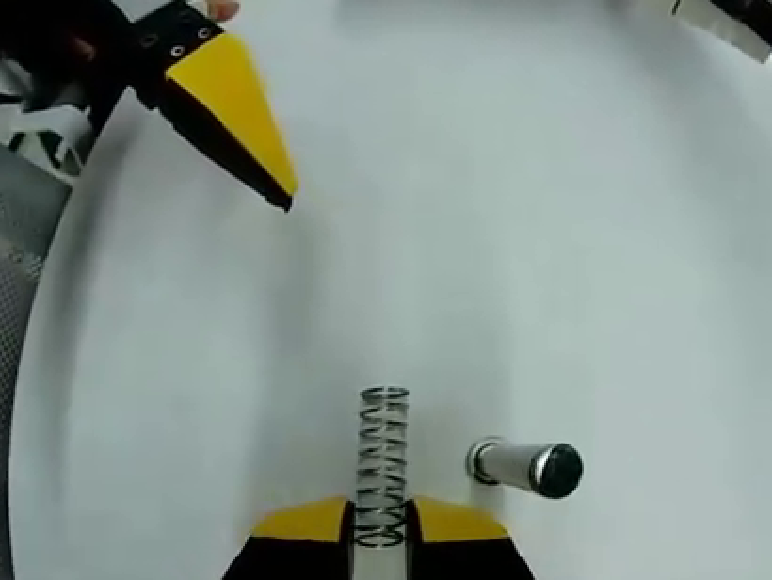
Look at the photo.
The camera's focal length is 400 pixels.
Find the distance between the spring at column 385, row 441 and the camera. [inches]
4.9 in.

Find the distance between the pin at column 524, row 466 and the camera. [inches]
3.1 in.

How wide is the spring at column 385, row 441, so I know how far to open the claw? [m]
0.015 m.

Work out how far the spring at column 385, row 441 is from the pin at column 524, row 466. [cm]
5.5 cm.

